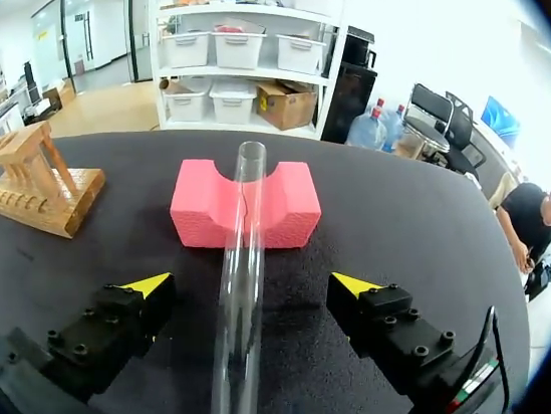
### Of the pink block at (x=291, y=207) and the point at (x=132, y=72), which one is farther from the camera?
the point at (x=132, y=72)

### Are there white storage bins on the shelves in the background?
Yes, there are white bins on the shelves.

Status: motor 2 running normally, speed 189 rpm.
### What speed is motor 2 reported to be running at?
Motor 2 is reported to be running at 189 rpm.

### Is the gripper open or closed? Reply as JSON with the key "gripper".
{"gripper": "open"}

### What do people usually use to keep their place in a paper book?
A bookmark

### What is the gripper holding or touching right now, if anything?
Nothing

